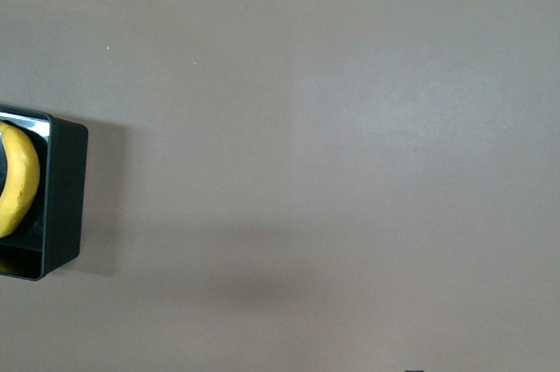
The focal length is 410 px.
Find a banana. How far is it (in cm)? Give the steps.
Location: (22, 180)
Opposite edges: (11, 232), (16, 127)
Apparent size = √((16 − 11)² + (232 − 127)²) = 105 px
Physical size ≈ 16.1 cm
Distance from the camera = focal length × physical size ÷ apparent size = 410 × 16.1 ÷ 105 = 62.9 cm
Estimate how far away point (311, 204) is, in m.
0.637
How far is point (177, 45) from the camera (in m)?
0.607
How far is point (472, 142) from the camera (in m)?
0.607
